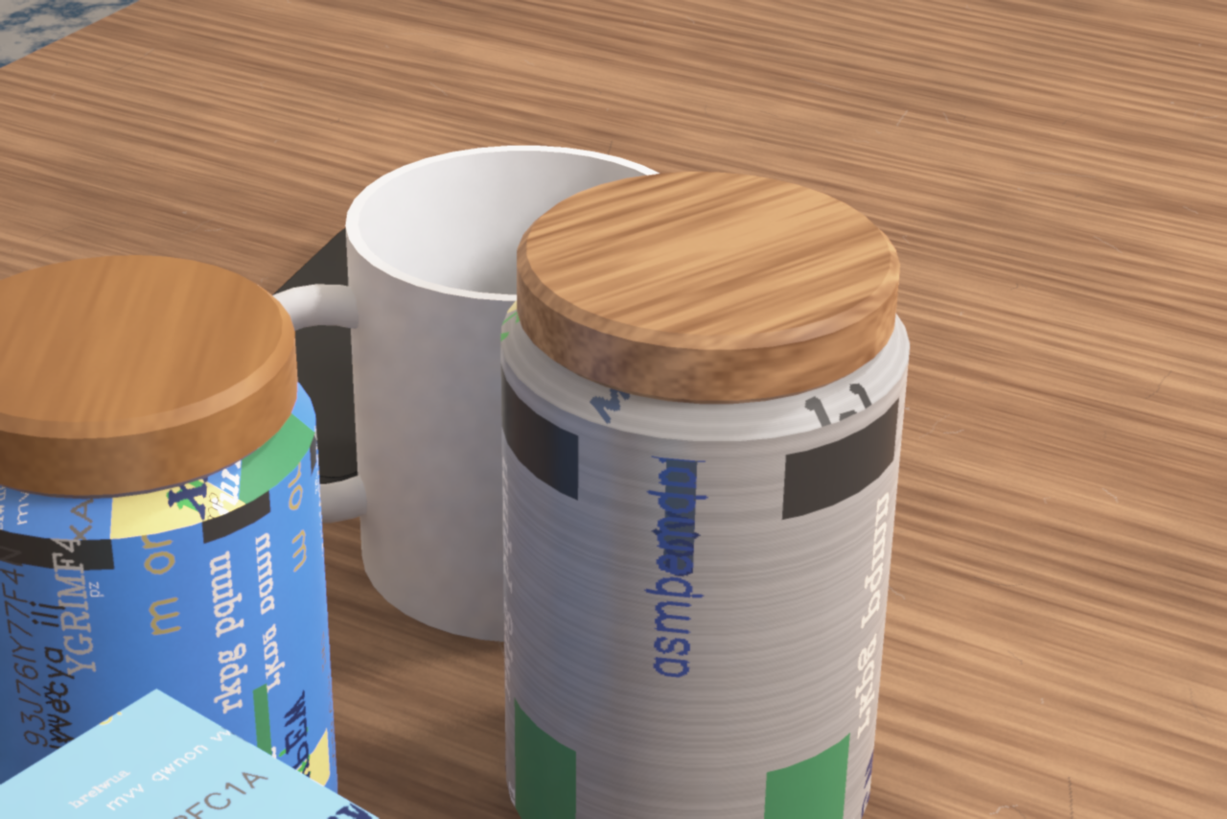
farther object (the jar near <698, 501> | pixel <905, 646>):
pixel <905, 646>
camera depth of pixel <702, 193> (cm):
49
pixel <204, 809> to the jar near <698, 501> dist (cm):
16
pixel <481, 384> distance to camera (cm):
55
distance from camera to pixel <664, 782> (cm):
48
